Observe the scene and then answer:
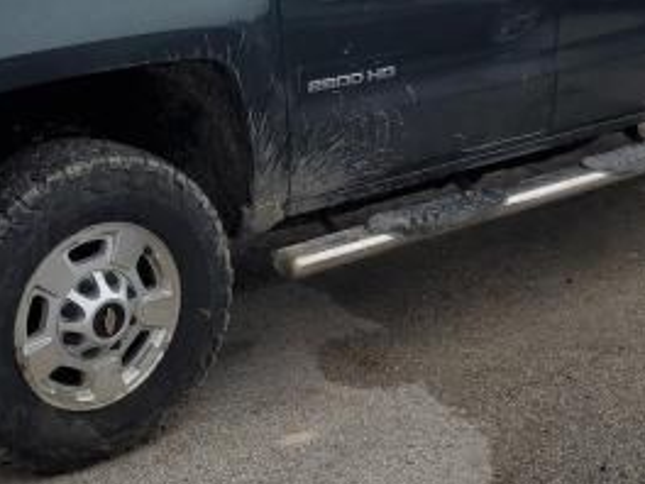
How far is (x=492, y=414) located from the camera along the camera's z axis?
372 centimetres

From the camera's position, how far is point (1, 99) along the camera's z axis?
311 cm

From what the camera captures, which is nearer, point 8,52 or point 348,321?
point 8,52

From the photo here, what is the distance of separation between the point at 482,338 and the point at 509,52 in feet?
3.03

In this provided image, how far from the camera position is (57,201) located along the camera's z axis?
3.06 meters

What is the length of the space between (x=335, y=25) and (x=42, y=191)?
990mm

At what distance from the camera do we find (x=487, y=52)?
4.00 m

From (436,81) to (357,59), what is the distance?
335mm

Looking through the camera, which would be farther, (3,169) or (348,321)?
(348,321)

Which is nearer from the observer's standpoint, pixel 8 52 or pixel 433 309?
pixel 8 52

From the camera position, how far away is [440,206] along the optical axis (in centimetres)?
410

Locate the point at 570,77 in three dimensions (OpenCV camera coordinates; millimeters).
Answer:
(819, -547, 4334)

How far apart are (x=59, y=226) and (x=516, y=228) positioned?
9.14 ft

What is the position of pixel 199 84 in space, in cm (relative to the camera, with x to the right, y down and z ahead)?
(-33, -42, 344)

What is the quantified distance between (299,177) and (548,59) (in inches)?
41.3

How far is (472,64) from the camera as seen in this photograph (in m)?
3.97

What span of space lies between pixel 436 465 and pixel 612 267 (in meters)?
1.81

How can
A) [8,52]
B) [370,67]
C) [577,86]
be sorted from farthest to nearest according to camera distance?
[577,86], [370,67], [8,52]

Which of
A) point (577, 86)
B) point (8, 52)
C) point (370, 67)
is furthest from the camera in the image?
point (577, 86)

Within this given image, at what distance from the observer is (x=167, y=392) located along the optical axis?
3448 mm

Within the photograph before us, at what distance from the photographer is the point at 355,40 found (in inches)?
142

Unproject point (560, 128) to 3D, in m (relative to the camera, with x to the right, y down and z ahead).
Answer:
(0.80, -0.39, 4.44)

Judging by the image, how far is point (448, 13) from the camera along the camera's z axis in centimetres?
384
